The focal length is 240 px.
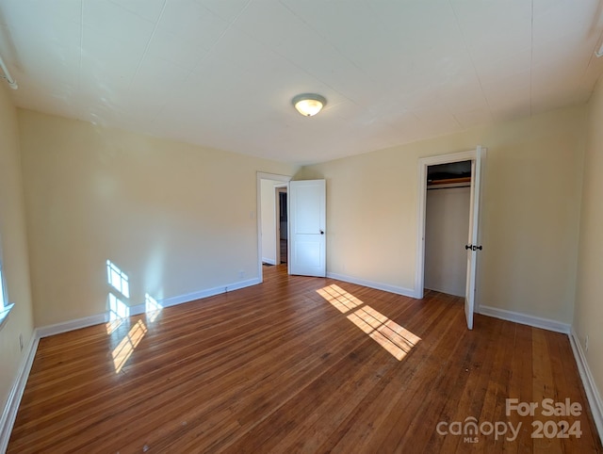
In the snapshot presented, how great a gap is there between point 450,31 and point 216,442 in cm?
289

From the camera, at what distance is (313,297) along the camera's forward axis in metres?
3.94

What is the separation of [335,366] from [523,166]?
10.2 feet

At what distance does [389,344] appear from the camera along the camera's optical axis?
2.51 m

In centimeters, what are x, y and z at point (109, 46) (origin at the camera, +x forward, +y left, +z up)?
(158, 126, 119)

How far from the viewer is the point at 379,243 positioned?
4.25m

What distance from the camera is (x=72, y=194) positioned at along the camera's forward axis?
2771mm

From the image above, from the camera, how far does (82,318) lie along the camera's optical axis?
2.89 meters

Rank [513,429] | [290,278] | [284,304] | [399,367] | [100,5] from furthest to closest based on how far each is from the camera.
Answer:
1. [290,278]
2. [284,304]
3. [399,367]
4. [513,429]
5. [100,5]

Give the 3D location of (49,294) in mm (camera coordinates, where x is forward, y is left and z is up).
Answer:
(2693, 2829, -756)

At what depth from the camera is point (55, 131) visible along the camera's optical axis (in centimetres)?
266

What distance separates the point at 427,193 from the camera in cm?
414

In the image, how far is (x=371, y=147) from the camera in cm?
399

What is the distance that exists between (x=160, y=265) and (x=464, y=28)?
4.06 m

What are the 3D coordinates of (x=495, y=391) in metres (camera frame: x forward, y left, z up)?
(1.83, -1.48, -1.26)

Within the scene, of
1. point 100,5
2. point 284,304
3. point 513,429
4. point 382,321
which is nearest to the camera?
point 100,5

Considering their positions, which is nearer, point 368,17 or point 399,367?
point 368,17

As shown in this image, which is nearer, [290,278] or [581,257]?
[581,257]

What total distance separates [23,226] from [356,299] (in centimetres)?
409

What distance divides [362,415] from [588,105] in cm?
361

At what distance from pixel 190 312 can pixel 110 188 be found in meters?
1.92

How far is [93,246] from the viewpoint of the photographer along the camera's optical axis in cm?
294

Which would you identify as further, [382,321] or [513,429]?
[382,321]
